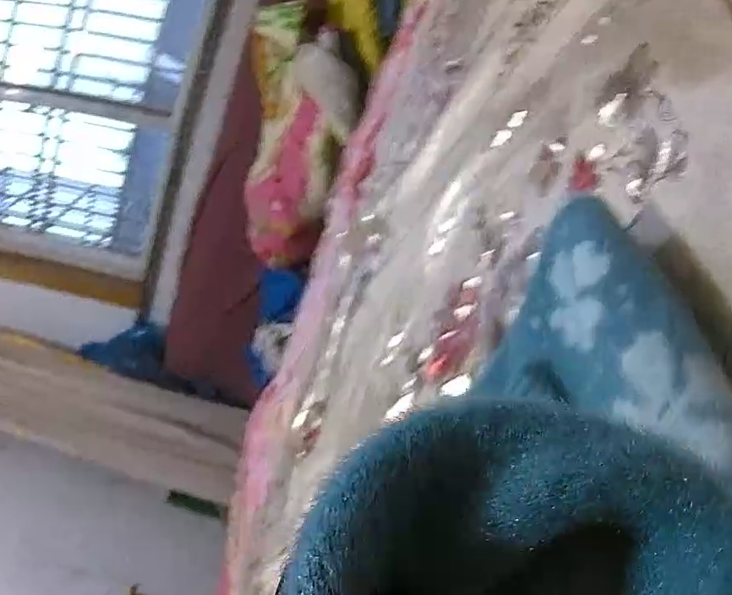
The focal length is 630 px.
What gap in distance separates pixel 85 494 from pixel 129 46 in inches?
73.11

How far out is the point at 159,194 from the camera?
7.488 ft

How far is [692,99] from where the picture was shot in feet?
0.75

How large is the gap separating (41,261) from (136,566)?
1.36 meters

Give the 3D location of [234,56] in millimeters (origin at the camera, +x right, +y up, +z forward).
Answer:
(-432, 842, 2027)

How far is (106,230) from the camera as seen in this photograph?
2.55 meters

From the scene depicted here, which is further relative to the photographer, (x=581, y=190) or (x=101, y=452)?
(x=101, y=452)

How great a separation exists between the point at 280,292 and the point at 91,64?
1.29 metres

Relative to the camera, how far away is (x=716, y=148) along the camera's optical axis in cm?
20.7

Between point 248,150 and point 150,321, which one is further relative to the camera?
point 150,321

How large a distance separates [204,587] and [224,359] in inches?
36.03

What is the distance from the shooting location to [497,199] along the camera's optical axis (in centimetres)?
40.8

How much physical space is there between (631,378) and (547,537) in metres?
0.09

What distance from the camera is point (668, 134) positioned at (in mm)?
242

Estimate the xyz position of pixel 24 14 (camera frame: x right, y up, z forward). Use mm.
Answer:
(-1350, 1240, 2147)

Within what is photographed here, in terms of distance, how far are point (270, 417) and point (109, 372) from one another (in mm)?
1514

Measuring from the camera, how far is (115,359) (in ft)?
8.01

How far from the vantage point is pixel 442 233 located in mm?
484

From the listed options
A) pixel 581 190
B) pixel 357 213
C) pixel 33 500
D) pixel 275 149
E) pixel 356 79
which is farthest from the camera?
pixel 33 500

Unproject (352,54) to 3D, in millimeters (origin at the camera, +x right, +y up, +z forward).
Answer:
(-30, 654, 1601)

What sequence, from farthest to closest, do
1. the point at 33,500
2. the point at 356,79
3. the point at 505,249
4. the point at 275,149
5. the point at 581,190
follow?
1. the point at 33,500
2. the point at 275,149
3. the point at 356,79
4. the point at 505,249
5. the point at 581,190

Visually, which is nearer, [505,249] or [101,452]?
[505,249]

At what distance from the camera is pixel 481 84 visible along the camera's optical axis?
504mm
